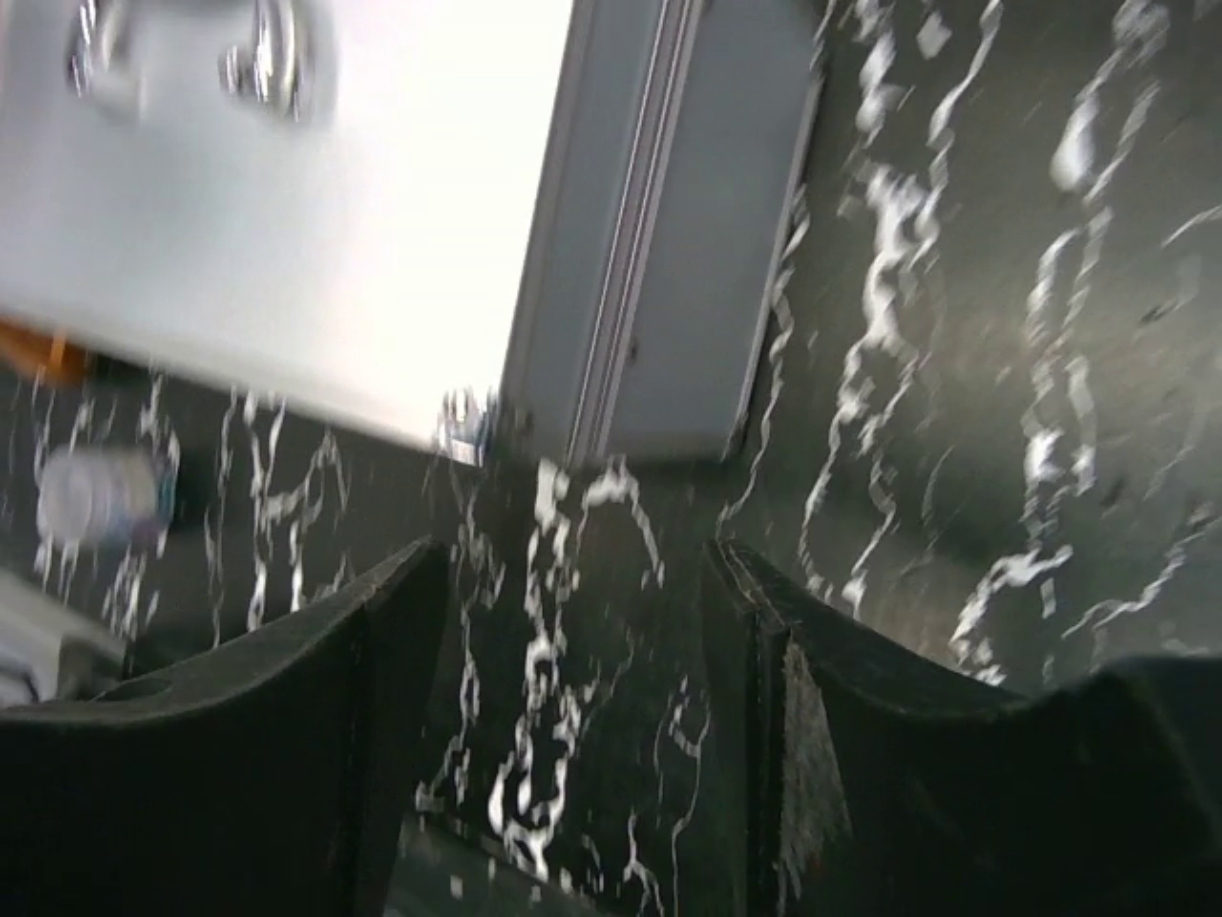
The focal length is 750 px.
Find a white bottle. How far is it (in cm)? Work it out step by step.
Location: (104, 495)
Endpoints: (106, 447), (106, 543)
Apparent span = 543 - 447 = 96 px
True span ≈ 5.9 cm
Depth = focal length × true span / apparent span = 750 × 5.9 / 96 = 46.1 cm
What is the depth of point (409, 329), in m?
0.17
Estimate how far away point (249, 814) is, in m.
0.06
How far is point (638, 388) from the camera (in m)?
0.22
